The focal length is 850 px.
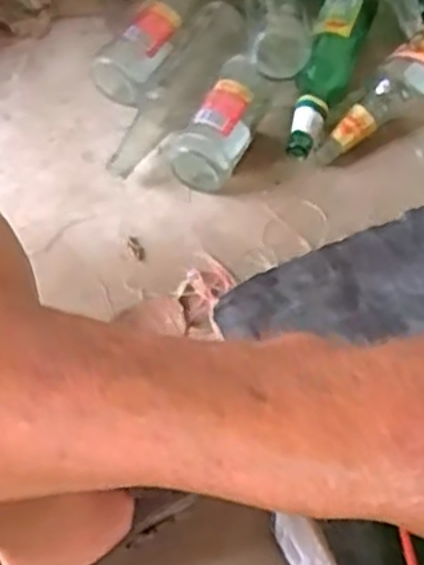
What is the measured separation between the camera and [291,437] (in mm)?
224

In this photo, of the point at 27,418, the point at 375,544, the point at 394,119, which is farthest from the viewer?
the point at 394,119

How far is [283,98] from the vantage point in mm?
1053

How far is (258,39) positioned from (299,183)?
165 millimetres

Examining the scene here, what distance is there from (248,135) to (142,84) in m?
0.162

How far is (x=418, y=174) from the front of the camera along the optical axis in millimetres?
991

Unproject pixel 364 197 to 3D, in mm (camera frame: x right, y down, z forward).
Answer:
(180, -100, 1004)

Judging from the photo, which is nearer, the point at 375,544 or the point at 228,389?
the point at 228,389

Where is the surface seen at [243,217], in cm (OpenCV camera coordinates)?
(3.6, -7.2, 95.8)

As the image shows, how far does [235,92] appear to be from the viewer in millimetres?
971

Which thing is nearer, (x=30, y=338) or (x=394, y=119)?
(x=30, y=338)

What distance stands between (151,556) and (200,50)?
625 millimetres

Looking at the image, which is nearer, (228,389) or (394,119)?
(228,389)

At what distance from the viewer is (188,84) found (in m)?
1.065

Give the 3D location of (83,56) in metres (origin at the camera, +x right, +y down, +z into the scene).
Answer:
(-0.160, -0.280, 1.092)

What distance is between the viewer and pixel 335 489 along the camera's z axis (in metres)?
0.225

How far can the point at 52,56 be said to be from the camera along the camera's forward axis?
1122 mm

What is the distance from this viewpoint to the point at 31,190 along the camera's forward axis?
39.72 inches

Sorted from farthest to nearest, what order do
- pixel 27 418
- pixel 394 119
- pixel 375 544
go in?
pixel 394 119, pixel 375 544, pixel 27 418

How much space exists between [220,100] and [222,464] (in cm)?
77.6

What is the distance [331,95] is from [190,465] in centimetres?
86.1

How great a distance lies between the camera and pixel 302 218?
3.317ft

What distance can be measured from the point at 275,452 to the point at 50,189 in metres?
0.825
